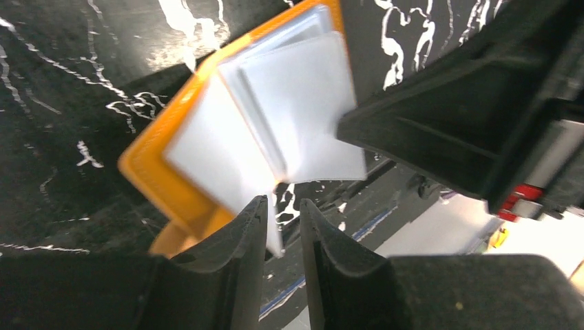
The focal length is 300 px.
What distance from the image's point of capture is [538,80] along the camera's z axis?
0.109 meters

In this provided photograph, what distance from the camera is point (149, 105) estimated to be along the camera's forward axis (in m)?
0.149

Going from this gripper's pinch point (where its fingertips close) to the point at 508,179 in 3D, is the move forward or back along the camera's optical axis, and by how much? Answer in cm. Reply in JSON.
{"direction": "back", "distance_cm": 2.7}

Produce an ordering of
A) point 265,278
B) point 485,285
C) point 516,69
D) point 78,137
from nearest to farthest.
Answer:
point 485,285, point 516,69, point 78,137, point 265,278

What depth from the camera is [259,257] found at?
0.387 ft

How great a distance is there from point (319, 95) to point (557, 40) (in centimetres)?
10.1

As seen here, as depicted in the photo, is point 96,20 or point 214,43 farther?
point 214,43

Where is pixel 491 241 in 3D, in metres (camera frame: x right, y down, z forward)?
(0.516, 0.186, 0.742)

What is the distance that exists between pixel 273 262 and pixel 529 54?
0.779 feet

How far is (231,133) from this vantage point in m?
0.165

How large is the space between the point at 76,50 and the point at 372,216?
0.313 metres

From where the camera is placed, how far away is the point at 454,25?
265 mm

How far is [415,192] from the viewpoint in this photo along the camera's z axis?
0.377 metres

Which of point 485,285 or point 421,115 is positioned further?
point 421,115

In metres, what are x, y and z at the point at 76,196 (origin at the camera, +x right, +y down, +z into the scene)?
(-0.106, 0.015, 0.148)

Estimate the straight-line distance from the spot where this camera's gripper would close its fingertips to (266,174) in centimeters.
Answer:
5.0

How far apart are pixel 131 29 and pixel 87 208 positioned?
93mm

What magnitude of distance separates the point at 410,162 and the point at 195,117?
111mm

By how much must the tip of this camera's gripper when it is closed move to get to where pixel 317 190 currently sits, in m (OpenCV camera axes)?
(0.029, 0.002, 0.111)

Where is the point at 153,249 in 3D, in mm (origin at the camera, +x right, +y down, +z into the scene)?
(-84, 52, 188)

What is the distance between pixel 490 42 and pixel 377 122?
5.7 centimetres

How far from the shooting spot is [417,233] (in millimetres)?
449

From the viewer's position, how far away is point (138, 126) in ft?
0.492

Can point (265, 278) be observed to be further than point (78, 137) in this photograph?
Yes

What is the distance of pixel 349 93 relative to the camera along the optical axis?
163 mm

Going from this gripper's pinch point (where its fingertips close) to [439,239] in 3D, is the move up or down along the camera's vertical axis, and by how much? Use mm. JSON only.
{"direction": "down", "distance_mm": 110}

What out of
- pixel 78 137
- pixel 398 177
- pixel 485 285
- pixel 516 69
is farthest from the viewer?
pixel 398 177
